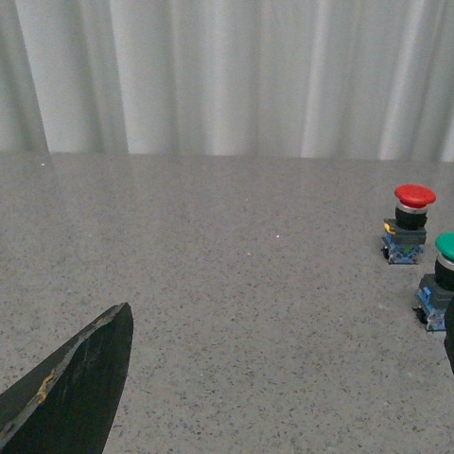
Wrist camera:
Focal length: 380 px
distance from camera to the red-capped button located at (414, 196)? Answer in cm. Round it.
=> Looks like 36 cm.
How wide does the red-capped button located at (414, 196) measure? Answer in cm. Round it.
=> It measures about 3 cm.
